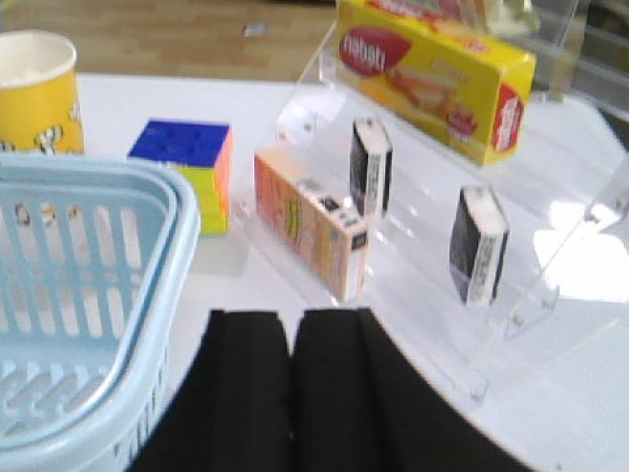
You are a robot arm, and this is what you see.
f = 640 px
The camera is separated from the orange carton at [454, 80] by 49.8 cm.
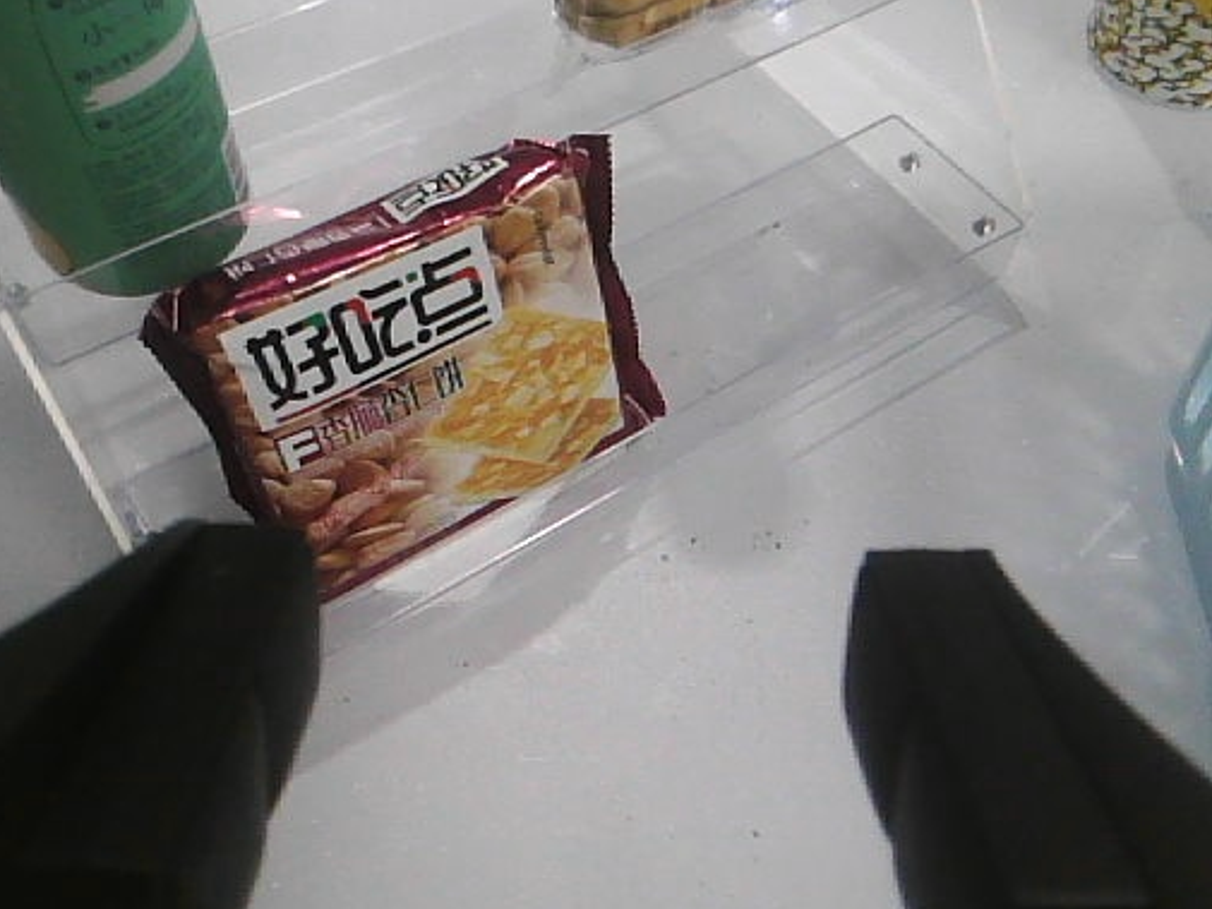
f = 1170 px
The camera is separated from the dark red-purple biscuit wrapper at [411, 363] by 35.1 cm.
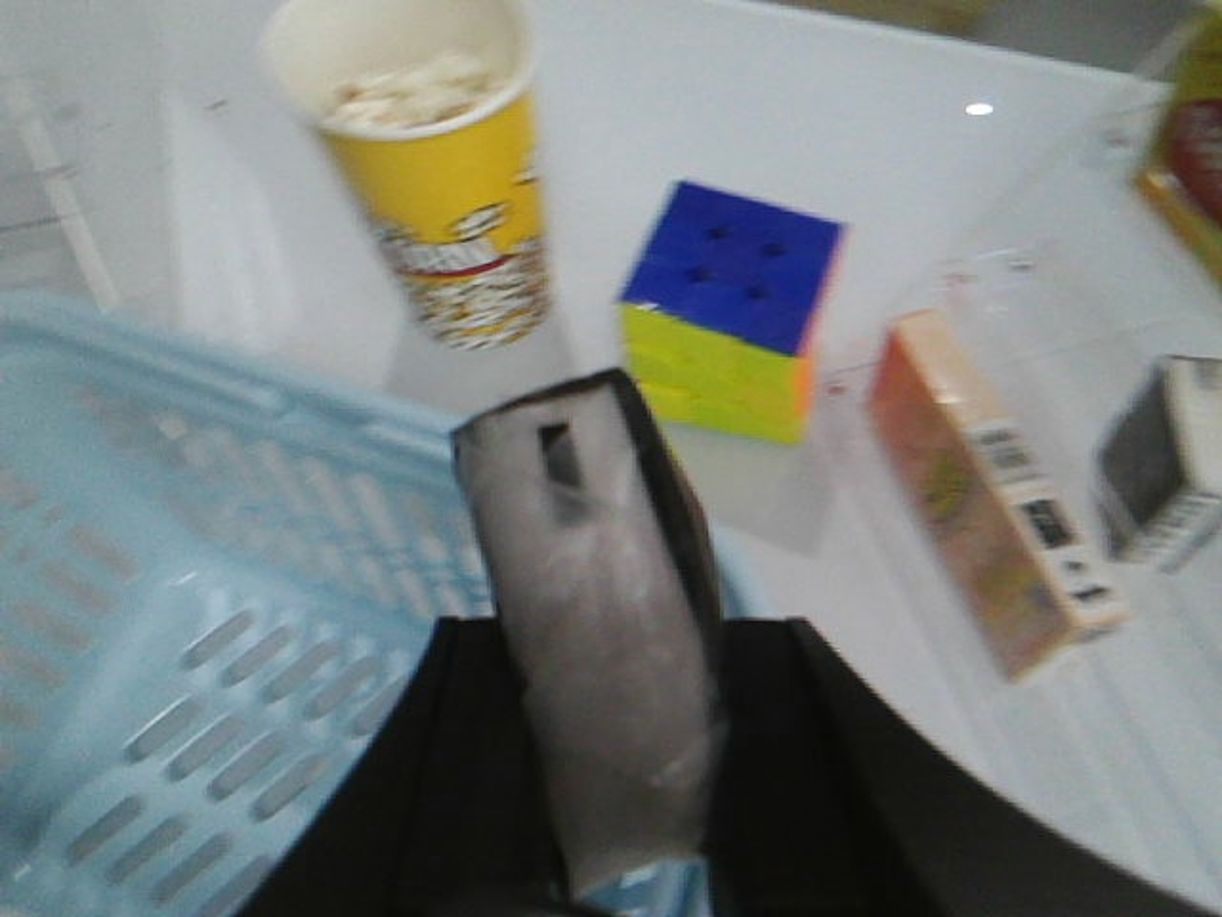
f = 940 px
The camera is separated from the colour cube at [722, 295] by 44.2 cm.
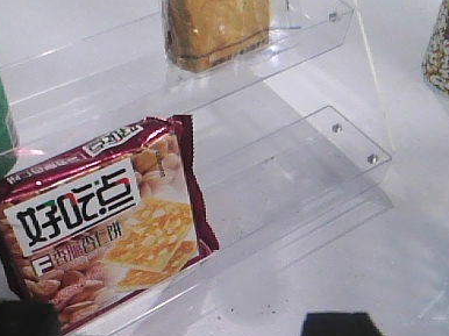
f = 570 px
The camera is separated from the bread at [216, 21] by 39.4 cm.
